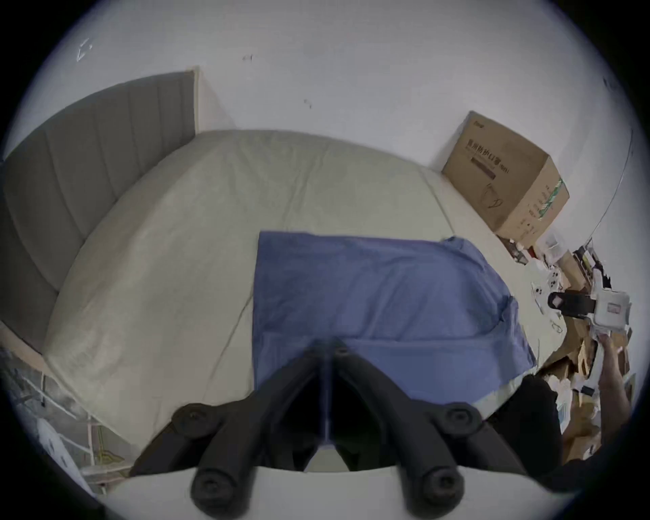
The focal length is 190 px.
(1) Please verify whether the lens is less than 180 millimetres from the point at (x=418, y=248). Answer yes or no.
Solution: No.
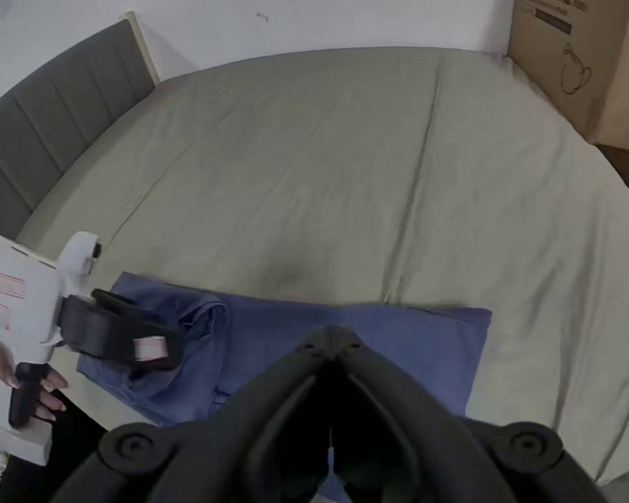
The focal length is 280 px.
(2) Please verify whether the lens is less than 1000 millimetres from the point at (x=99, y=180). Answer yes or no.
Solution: Yes.
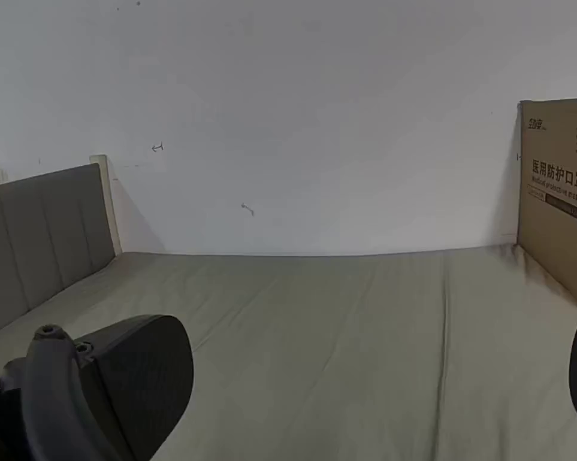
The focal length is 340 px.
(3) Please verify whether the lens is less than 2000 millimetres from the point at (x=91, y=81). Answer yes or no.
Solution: Yes.
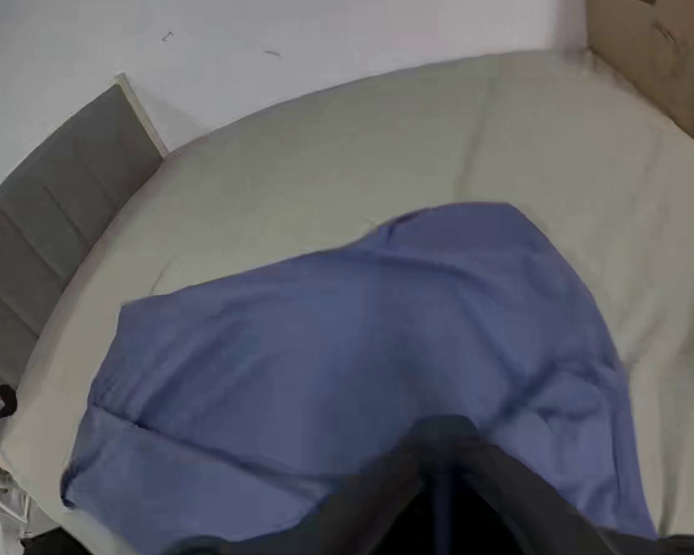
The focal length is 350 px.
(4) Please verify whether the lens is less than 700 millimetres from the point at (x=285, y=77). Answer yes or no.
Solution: No.
